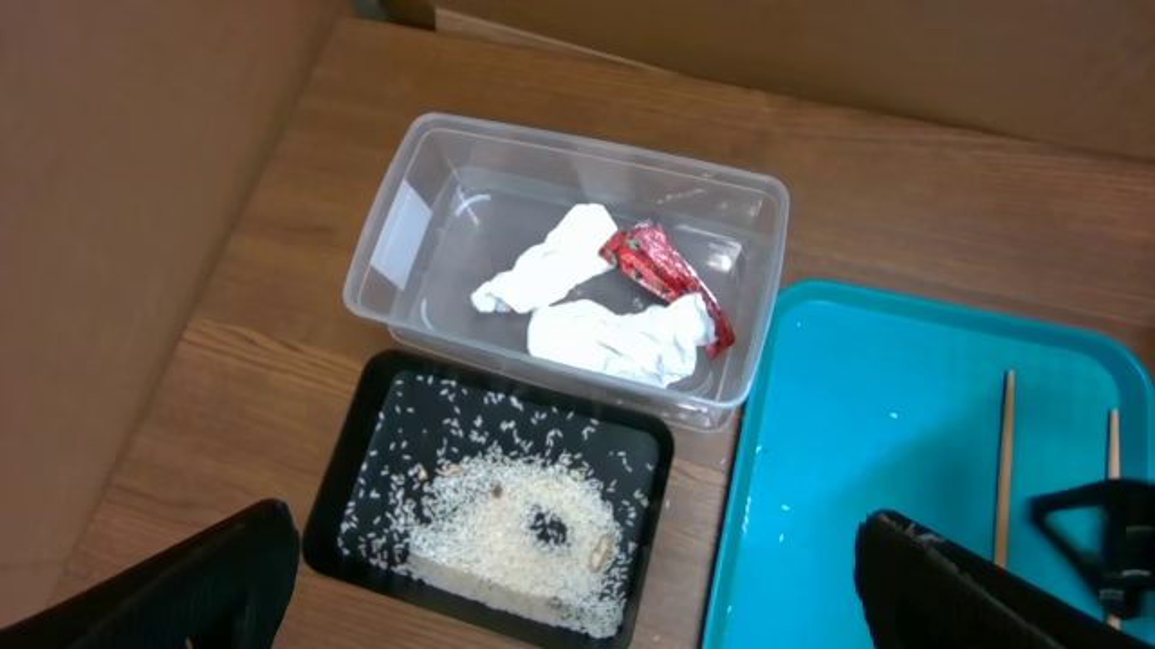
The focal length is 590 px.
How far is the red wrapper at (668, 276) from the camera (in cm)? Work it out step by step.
True size ≈ 13.3 cm
Endpoints: (619, 231), (733, 336)
Apparent size = √((733 - 619)² + (336 - 231)²) = 155 px
Depth = focal length × true size / apparent size = 590 × 13.3 / 155 = 50.6 cm
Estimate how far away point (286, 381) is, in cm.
54.4
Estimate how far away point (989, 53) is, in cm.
47.7
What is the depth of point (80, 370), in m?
0.483
